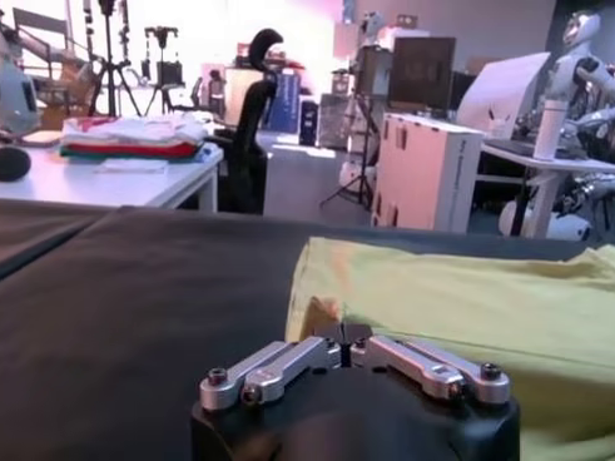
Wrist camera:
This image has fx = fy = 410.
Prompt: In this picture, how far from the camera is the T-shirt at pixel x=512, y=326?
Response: Somewhere near 36.0 cm.

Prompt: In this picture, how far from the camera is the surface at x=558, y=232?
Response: Somewhere near 261.0 cm.

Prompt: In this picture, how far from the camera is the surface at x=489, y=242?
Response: Somewhere near 56.6 cm.

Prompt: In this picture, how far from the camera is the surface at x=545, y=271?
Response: Somewhere near 46.6 cm.

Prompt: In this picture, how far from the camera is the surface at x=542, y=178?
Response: Somewhere near 137.8 cm.

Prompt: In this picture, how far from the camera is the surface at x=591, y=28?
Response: Somewhere near 248.4 cm.

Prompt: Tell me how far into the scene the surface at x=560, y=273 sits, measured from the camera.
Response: The depth is 46.4 cm.

